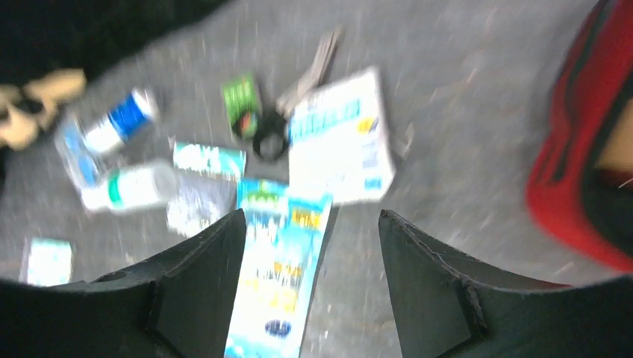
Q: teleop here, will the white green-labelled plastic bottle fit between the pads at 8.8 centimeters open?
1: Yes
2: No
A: 1: Yes
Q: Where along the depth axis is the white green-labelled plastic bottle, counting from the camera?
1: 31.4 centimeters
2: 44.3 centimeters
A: 1: 31.4 centimeters
